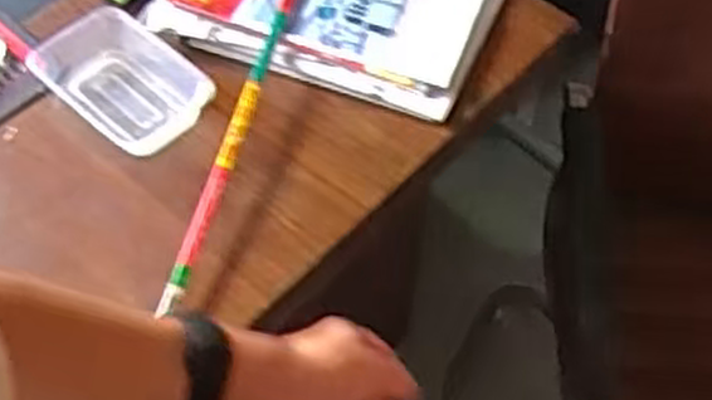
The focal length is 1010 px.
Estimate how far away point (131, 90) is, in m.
0.976
